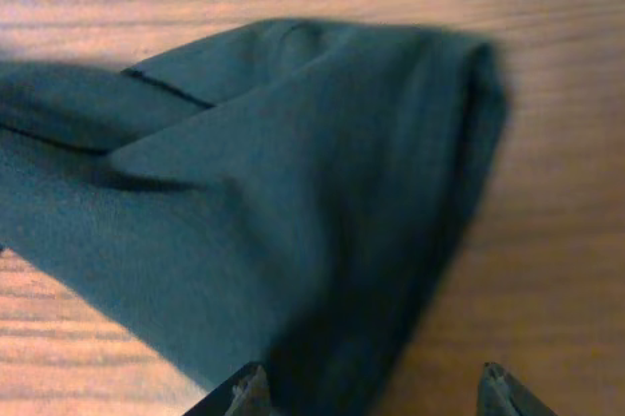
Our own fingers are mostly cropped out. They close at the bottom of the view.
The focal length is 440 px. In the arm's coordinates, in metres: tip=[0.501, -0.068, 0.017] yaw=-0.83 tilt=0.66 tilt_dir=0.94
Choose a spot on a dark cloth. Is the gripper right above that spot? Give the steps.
Dark cloth: pixel (233, 185)
Going straight down, the gripper lands at: (387, 385)
Error right in the image: about -0.047 m
Error up in the image: about 0.059 m
Image right, in the arm's axes = (cos(yaw), sin(yaw)) = (cos(-0.83), sin(-0.83)) = (0.675, -0.738)
Image up, in the arm's axes = (-sin(yaw), cos(yaw)) = (0.738, 0.675)
Move = error right * image right + error up * image up = -0.047 * (0.675, -0.738) + 0.059 * (0.738, 0.675) = (0.012, 0.075) m
Goal = tip + move = (0.501, -0.068) + (0.012, 0.075) = (0.513, 0.007) m
Distance to move = sqrt(0.012^2 + 0.075^2) = 0.076 m
Lined up (within 0.02 m)? 0.076 >= 0.02, so no
